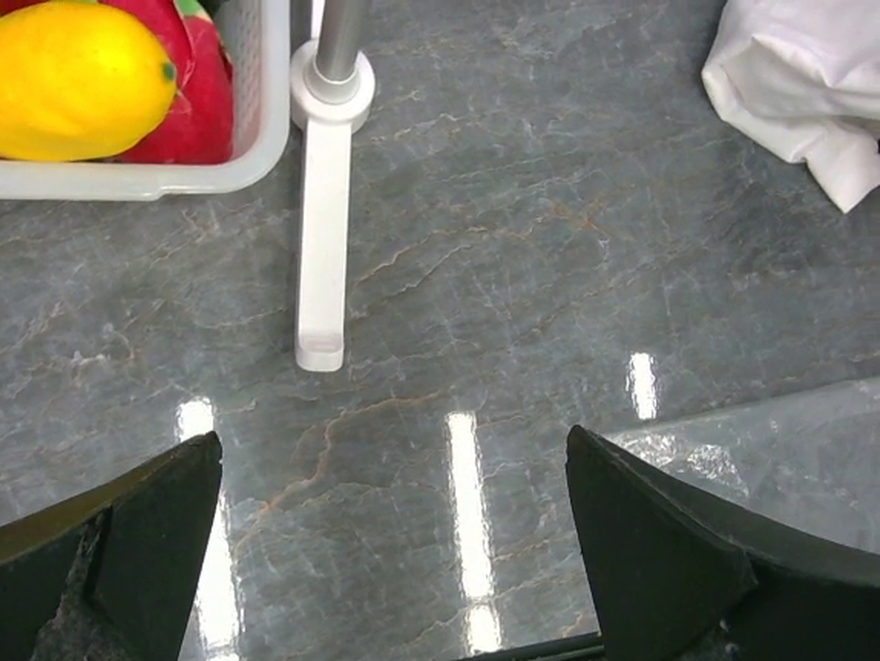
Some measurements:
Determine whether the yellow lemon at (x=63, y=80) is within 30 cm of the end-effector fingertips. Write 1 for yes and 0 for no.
1
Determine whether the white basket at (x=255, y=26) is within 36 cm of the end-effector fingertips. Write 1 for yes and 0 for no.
1
